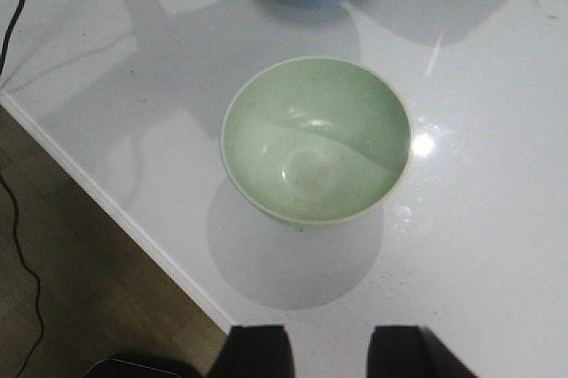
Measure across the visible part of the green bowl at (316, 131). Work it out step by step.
Physical size ~ 12.7 cm
Edges: (254, 78), (377, 201)
Size in pixels = sqrt((377 - 254)**2 + (201 - 78)**2) = 174 px
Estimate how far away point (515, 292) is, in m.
0.367
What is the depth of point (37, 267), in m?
1.099
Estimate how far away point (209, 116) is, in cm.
42.1
